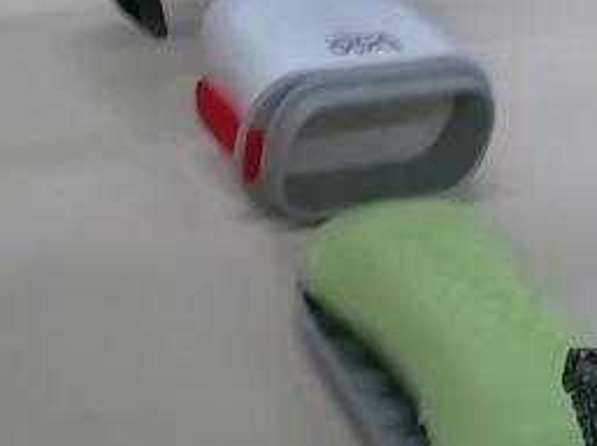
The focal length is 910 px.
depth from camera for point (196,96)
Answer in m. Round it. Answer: Approximately 0.27 metres.
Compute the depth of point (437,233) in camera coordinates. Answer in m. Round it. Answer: Approximately 0.21 metres.
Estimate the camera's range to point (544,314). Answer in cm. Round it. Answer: Approximately 20 centimetres.
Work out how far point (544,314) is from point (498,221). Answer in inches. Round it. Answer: Approximately 2 inches.
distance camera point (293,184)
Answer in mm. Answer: Approximately 247 millimetres.
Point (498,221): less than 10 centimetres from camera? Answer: No.
